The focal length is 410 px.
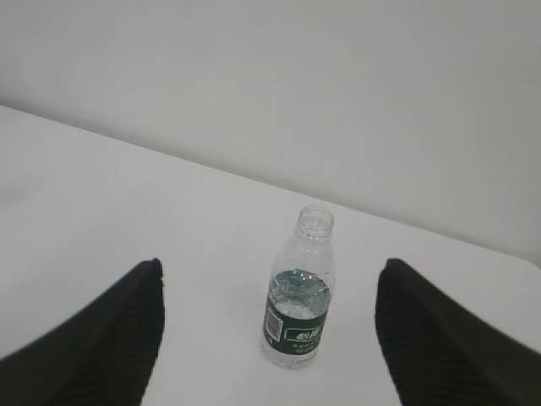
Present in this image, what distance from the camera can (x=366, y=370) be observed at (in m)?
0.43

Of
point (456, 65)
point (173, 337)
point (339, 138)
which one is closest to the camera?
point (173, 337)

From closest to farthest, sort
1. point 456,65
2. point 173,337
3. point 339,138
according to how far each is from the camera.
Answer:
point 173,337, point 456,65, point 339,138

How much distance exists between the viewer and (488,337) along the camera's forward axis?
0.08 metres

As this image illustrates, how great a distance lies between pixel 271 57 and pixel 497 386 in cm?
57.8

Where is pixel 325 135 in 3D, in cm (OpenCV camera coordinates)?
(8.2, -8.0, 63.3)

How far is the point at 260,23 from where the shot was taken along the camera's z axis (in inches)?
22.76

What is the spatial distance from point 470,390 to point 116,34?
2.346 feet

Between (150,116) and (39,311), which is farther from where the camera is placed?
(150,116)

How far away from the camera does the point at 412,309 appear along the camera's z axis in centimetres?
9.5

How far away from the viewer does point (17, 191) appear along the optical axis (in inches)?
23.63

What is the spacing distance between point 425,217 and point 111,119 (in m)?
0.57

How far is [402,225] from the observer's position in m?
0.65

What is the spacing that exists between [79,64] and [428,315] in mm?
773

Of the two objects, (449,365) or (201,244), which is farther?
(201,244)

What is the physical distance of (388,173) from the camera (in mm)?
632

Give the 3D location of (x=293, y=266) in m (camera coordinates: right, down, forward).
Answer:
(0.018, 0.067, 0.357)

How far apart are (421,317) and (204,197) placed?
56.6cm

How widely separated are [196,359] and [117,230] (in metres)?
0.22

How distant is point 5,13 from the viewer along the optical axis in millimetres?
722

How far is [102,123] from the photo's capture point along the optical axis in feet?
2.55

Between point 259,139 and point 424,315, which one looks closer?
point 424,315

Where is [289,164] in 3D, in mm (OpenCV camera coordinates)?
(28, -38, 683)
